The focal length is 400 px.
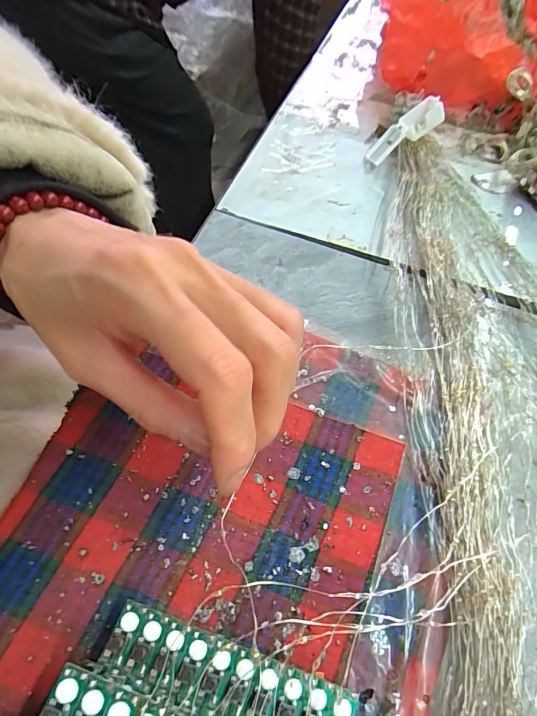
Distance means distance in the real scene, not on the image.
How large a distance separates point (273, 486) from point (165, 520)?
5.2 cm

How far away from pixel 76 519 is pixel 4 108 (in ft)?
0.55

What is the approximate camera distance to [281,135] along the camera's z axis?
0.35 metres

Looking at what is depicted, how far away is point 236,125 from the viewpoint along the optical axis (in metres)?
1.67

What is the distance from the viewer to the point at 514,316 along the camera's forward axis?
0.25 metres

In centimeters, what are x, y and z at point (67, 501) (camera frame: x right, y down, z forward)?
(-9.2, 6.8, 18.0)

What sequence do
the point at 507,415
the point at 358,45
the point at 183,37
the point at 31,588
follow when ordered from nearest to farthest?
the point at 31,588 → the point at 507,415 → the point at 358,45 → the point at 183,37

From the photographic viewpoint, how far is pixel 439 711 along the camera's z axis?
13.2 cm

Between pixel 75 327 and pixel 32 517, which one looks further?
pixel 32 517

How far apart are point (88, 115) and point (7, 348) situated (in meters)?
0.18

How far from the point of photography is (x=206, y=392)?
117 mm

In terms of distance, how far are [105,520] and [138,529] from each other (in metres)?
0.02

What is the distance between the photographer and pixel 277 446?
0.20 meters

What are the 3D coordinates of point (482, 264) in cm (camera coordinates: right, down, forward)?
(14.0, -5.6, 27.2)

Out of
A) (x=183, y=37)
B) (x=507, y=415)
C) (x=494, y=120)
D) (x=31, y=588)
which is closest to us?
(x=31, y=588)

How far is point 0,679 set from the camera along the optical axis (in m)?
0.14

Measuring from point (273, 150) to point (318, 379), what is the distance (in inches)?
8.05

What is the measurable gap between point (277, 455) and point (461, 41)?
34.5cm

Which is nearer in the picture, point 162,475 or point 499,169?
point 162,475

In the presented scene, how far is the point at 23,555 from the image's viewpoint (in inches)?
6.53

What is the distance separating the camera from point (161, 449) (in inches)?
7.74

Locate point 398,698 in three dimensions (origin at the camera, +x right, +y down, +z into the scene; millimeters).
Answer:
(51, 135, 136)

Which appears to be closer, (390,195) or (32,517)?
(32,517)
